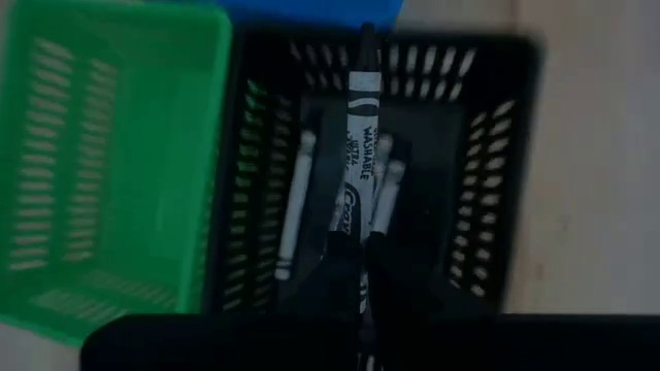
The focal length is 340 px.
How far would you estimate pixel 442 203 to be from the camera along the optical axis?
16.5cm

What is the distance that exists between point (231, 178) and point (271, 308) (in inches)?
3.22

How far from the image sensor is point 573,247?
0.156 metres

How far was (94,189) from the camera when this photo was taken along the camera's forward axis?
198 mm

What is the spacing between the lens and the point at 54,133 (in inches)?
6.87

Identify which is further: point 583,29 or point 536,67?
point 583,29

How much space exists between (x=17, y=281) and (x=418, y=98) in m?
0.219

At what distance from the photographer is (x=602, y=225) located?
0.505 feet

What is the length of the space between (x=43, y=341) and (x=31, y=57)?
0.594ft

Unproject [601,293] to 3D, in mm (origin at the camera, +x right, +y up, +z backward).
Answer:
(125, -49, -154)

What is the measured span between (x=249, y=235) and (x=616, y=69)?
186 millimetres

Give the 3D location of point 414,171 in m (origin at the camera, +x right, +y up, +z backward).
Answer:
(0.041, 0.008, -0.168)

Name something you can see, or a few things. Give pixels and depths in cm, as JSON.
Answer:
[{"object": "black basket", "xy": [495, 155], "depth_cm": 12.8}, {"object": "silvery-grey crayon", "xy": [360, 134], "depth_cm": 8.9}]

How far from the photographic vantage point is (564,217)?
6.19 inches

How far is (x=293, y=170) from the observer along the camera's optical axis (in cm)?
17.9

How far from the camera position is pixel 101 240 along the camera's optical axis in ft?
0.673

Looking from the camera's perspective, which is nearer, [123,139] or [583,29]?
[583,29]

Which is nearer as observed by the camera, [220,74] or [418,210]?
[220,74]
